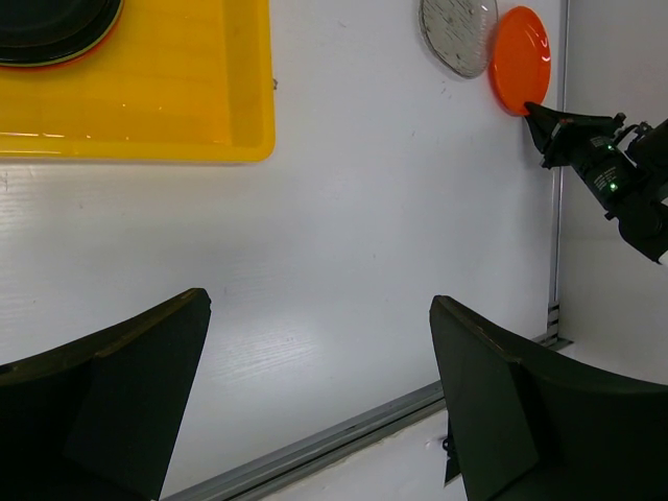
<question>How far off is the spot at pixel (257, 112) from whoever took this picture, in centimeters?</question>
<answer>33.3 centimeters.</answer>
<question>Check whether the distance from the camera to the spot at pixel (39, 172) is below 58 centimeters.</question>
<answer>Yep.</answer>
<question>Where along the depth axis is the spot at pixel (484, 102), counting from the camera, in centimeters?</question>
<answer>58.5 centimeters.</answer>
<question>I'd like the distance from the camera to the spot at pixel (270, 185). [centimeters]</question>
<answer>40.4 centimeters.</answer>
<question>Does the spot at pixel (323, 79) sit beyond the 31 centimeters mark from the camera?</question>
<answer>Yep.</answer>
